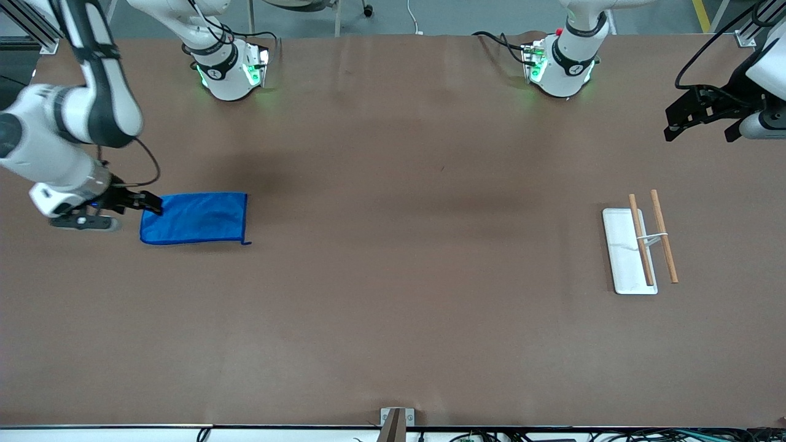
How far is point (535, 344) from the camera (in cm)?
101.9
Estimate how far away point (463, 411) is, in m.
0.967
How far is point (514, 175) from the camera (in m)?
1.189
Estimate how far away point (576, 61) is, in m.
1.153
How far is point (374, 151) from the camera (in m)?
1.226
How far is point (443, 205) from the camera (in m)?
1.156
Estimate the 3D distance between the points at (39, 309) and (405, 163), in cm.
107.6
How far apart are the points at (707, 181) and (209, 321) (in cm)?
146.1
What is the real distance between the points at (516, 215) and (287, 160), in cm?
70.3
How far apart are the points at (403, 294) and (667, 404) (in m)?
0.687
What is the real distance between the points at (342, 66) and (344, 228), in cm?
57.0
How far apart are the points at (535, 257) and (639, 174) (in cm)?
42.4
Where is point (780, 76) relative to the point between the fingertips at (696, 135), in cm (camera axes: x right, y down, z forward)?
-6.7, -1.9, -20.3
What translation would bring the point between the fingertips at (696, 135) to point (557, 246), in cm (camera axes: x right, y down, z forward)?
-1.3, 20.2, 49.0
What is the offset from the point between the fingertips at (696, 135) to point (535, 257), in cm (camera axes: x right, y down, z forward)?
-7.9, 23.2, 47.9
